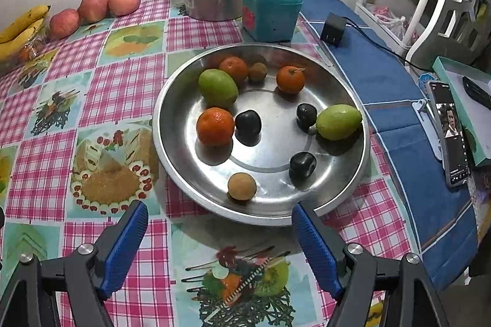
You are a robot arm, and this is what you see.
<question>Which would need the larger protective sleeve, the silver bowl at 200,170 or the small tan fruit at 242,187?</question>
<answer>the silver bowl</answer>
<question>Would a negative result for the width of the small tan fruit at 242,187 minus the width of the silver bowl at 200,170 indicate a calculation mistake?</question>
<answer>no</answer>
